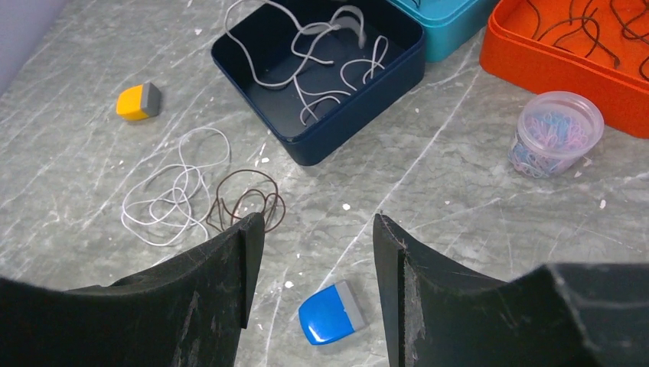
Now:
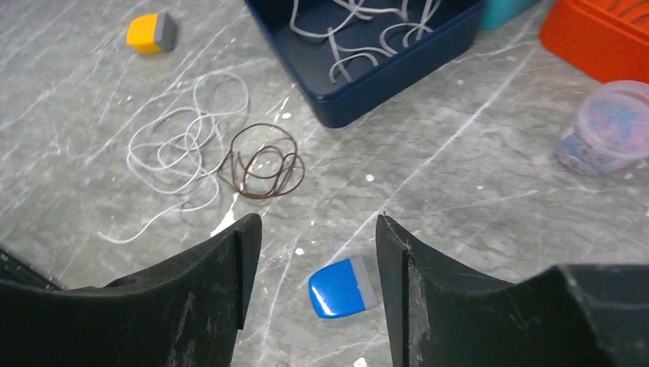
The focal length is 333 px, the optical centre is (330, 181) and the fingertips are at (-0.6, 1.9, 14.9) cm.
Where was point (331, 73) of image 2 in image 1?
[301, 117]
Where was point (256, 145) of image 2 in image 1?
[239, 190]
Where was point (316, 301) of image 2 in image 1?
[307, 329]
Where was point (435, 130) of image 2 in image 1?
[400, 155]
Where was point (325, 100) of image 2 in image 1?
[296, 141]
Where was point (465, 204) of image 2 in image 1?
[436, 219]
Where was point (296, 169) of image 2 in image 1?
[279, 208]
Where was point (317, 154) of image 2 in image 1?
[296, 191]
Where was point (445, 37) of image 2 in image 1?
[397, 73]
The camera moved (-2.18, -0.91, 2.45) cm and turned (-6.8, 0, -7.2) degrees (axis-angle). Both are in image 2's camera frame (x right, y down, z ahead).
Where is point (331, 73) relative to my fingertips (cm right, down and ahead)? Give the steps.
Match in image 1: (301, 117)
Lens distortion: small
Corrected for the turn = (301, 117) rotated by (6.8, 0, 7.2) degrees = (311, 72)
Disparity in x = 311 − 331 = -20 px
Pixels from centre = 311 − 330 = -19 px
Depth = (focal length × move right − pixels from centre × move ahead) / disparity = (333 × (-2.18) − (-19) × 2.45) / (-20) = (-725.94 − (-46.55)) / (-20) = -679.39 / (-20) = 34.0 cm
Right of the camera = (x − centre x) × depth / focal length = (331 − 330) × 34.0 / 333 = 0.1 cm
Down from the camera = (y − centre y) × depth / focal length = (73 − 181) × 34.0 / 333 = -11.0 cm
Offset = (right, down, depth) − fingertips = (0.1, -11.0, 34.0) − (-0.6, 1.9, 14.9) = (0.7, -12.9, 19.1) cm
If I closed now, would that point be between the fingertips? no
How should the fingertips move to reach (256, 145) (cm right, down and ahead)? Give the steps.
Match in image 1: (239, 190)
Lens distortion: small
Corrected for the turn = (239, 190) rotated by (6.8, 0, 7.2) degrees = (241, 139)
Disparity in x = 241 − 256 = -15 px
Pixels from centre = 241 − 330 = -89 px
Depth = (focal length × move right − pixels from centre × move ahead) / disparity = (333 × (-2.18) − (-89) × 2.45) / (-15) = (-725.94 − (-218.05)) / (-15) = -507.89 / (-15) = 33.9 cm
Right of the camera = (x − centre x) × depth / focal length = (256 − 330) × 33.9 / 333 = -7.5 cm
Down from the camera = (y − centre y) × depth / focal length = (145 − 181) × 33.9 / 333 = -3.7 cm
Offset = (right, down, depth) − fingertips = (-7.5, -3.7, 33.9) − (-0.6, 1.9, 14.9) = (-6.9, -5.6, 19.0) cm
If I closed now, would that point be between the fingertips? no
